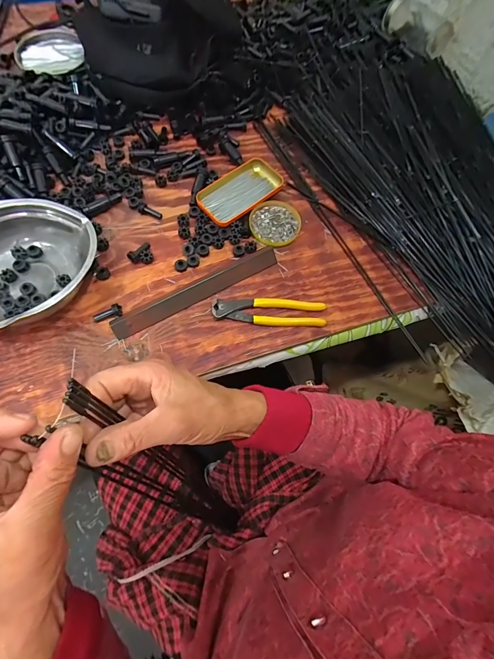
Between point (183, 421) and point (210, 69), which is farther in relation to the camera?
point (210, 69)

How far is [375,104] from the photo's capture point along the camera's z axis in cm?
59.6

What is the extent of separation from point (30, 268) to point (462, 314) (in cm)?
66.9

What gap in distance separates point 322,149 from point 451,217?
250 mm

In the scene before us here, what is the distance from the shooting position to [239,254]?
1.768 ft

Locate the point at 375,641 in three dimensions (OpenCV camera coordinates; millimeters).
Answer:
(72, 176, 192)

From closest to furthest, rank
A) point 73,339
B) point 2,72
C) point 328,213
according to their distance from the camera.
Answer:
point 73,339
point 328,213
point 2,72

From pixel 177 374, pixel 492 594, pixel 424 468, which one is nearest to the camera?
pixel 492 594

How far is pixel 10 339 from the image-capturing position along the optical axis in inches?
18.61

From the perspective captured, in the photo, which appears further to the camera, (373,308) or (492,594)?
(373,308)

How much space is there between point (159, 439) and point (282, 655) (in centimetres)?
16.4

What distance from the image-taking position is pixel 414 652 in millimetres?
177

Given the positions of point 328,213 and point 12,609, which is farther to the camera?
point 328,213

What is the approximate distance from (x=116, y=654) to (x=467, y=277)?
24.88 inches

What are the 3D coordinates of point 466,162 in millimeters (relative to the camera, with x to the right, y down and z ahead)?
(371, -282, 573)

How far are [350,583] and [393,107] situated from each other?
0.688m

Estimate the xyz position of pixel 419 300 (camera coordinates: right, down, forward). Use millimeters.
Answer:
(275, -46, 542)

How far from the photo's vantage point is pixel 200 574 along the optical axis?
47.3 centimetres

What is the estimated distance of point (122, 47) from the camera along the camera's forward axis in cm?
59.2

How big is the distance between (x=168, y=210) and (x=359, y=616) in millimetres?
553

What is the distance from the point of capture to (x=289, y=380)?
1.225 metres

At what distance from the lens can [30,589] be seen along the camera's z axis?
18.7 cm

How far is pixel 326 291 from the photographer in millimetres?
530
